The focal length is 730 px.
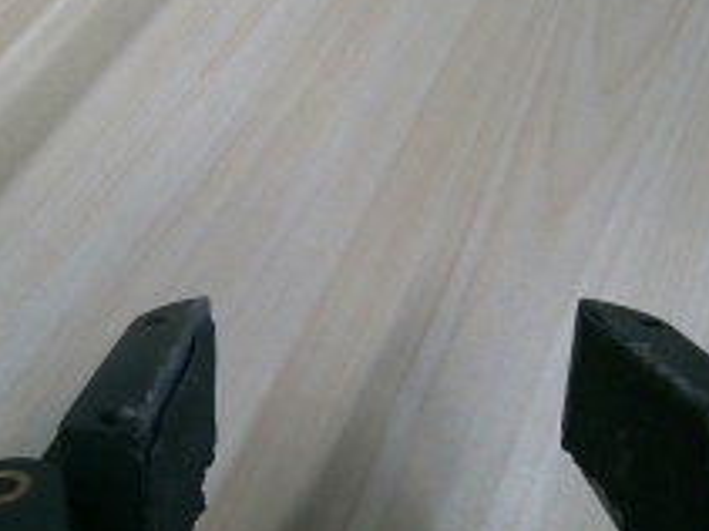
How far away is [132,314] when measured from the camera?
0.439ft

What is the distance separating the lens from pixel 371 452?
5.21 inches

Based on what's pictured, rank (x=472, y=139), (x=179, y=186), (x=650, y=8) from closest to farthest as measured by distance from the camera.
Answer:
(x=179, y=186) → (x=472, y=139) → (x=650, y=8)

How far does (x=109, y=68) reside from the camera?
0.16m

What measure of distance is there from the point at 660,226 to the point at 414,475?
83 millimetres

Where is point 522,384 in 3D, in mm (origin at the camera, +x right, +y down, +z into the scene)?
(33, 24, 144)

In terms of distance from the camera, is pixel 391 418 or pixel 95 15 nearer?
pixel 391 418

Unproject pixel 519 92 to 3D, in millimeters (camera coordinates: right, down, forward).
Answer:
(39, -41, 177)

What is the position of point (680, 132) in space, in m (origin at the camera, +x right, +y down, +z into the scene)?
(0.079, -0.032, 0.182)

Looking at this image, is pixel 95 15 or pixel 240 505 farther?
pixel 95 15

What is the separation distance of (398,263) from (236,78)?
0.179ft

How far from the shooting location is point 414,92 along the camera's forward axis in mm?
170

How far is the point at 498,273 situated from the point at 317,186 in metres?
0.04

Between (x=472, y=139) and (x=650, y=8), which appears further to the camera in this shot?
(x=650, y=8)

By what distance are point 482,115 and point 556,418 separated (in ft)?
0.23

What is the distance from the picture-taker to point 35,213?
0.453 ft

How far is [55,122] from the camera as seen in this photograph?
147 millimetres

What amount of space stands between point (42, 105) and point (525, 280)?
106 millimetres

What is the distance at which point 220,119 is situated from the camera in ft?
0.51

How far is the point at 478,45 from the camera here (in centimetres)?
18.1

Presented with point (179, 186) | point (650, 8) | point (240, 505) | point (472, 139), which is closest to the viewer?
point (240, 505)

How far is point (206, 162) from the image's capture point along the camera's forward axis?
15.1 centimetres

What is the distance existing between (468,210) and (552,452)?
0.05 m
